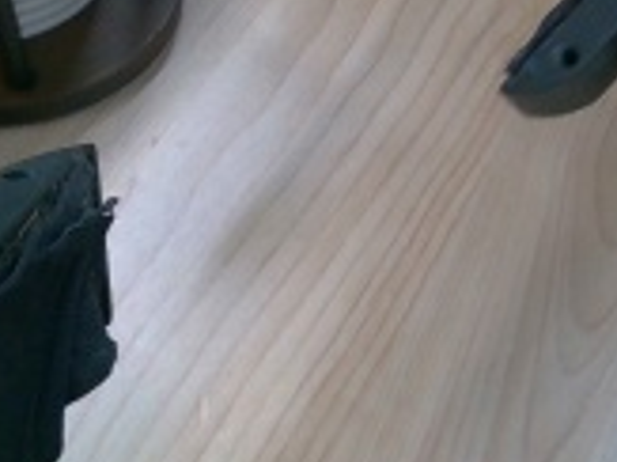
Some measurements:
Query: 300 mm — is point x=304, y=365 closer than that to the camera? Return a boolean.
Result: true
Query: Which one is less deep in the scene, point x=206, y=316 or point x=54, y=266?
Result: point x=54, y=266
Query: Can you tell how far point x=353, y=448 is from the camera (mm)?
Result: ~206 mm
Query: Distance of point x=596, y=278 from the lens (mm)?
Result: ~238 mm
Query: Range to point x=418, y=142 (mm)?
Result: ~249 mm
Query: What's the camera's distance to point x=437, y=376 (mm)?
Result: ~217 mm
